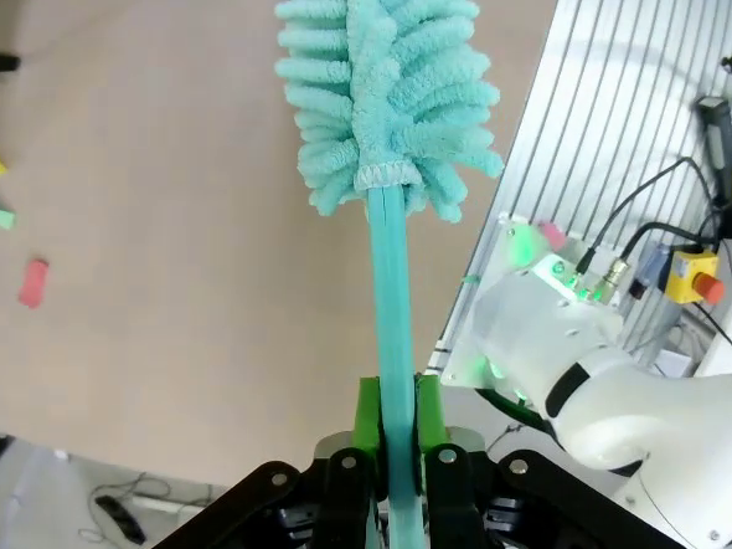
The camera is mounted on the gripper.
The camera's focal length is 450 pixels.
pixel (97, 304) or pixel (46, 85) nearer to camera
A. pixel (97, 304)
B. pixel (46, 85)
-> B
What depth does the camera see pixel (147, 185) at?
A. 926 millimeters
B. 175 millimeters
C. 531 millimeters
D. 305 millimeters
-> D
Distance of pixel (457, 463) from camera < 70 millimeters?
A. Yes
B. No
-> B
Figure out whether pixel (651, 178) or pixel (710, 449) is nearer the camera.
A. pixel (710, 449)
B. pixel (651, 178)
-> A
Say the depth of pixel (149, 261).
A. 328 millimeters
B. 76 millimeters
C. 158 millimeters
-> A
